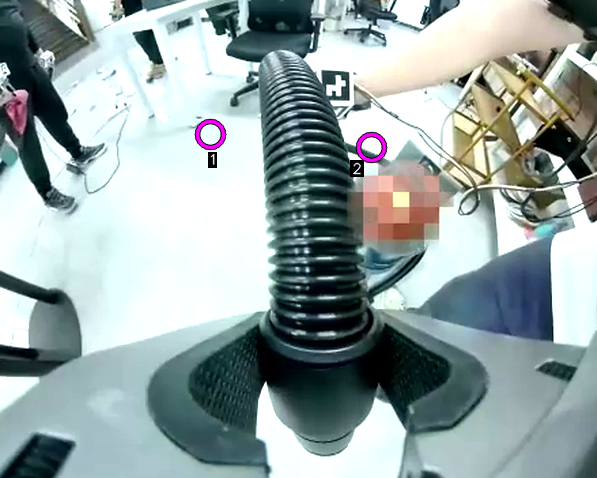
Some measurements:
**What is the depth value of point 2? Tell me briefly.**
Roughly 118.9 centimetres from the viewpoint.

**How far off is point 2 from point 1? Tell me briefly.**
approx 107.2 centimetres

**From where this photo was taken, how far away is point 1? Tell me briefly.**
Estimated at 121.4 centimetres.

